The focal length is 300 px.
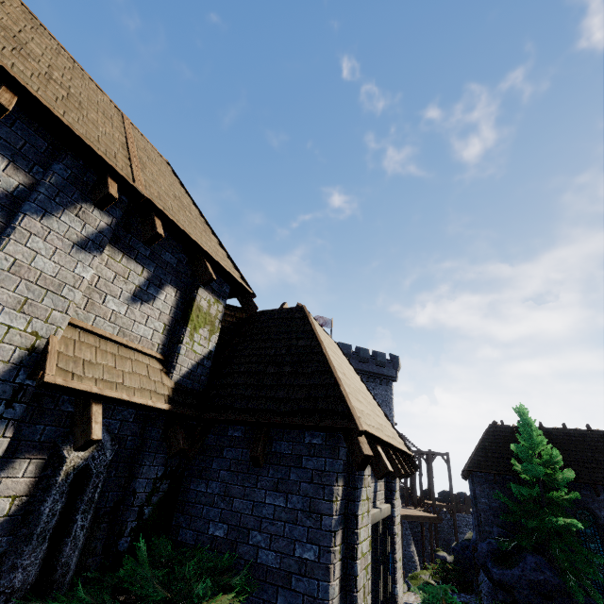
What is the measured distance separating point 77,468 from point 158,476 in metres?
1.34

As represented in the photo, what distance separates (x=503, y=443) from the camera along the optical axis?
21.1 meters

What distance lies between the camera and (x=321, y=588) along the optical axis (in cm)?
408

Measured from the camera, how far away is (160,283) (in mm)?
5680

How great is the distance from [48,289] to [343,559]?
18.5ft

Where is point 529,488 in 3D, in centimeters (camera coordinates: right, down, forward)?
(1272, 1041, 1686)

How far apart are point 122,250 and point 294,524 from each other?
16.8 feet

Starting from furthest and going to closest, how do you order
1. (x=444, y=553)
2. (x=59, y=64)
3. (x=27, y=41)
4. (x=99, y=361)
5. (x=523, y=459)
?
1. (x=444, y=553)
2. (x=523, y=459)
3. (x=59, y=64)
4. (x=27, y=41)
5. (x=99, y=361)

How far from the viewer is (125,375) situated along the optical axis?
14.9 feet

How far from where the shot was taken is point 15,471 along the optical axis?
3.52 metres

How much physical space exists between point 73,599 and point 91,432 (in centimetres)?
198

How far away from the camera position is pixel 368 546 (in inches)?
203

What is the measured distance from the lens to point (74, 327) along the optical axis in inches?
167

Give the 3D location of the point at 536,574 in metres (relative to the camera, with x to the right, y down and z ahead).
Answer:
(11.38, 13.21, 14.65)

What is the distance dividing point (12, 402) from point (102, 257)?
7.41 feet

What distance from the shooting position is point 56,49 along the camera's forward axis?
18.2 ft

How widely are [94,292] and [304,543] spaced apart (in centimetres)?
484

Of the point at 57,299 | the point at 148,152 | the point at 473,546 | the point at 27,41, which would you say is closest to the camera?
the point at 57,299

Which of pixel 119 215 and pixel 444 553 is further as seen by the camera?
pixel 444 553

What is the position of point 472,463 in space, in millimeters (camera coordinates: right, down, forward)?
(11528, 10953, 20438)

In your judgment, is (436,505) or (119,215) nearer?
(119,215)

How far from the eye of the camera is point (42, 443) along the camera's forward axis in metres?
3.78

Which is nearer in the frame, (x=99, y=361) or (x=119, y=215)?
(x=99, y=361)
